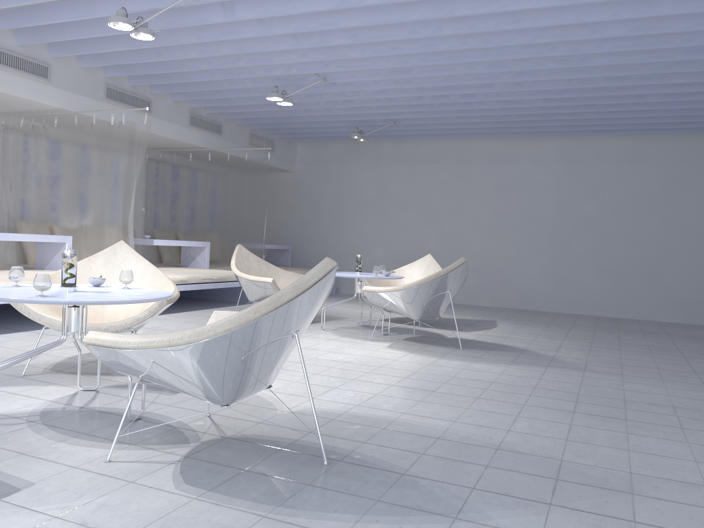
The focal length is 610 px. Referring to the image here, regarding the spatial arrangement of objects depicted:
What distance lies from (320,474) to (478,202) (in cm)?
756

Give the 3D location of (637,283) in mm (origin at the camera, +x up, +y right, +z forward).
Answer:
(-269, 3919, 8365)

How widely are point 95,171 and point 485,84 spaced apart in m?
3.99

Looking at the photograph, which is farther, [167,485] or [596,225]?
[596,225]

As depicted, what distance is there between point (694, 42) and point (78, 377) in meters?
4.82

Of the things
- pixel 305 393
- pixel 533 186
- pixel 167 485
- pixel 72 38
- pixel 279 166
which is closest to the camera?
pixel 167 485

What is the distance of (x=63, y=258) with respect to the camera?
2.69m

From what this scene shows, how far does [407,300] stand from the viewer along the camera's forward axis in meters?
4.95

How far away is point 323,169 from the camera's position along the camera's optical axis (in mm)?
10242

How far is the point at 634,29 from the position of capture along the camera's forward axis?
4468mm

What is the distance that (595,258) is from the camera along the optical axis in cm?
857

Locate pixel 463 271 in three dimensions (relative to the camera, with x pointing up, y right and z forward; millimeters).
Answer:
(-60, 924, 5041)

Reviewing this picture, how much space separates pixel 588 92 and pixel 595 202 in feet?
8.88

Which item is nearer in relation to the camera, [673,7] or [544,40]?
[673,7]

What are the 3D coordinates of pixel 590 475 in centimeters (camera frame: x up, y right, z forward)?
(-78, 88, 226)

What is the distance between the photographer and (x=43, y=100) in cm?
581

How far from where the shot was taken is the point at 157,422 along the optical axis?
8.61 ft

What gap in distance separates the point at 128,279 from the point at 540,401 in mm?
2280

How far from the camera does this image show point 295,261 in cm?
1046

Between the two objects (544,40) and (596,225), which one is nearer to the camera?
(544,40)

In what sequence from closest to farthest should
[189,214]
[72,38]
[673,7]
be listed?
[673,7], [72,38], [189,214]

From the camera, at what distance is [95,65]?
6066 mm

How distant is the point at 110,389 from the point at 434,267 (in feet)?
14.0
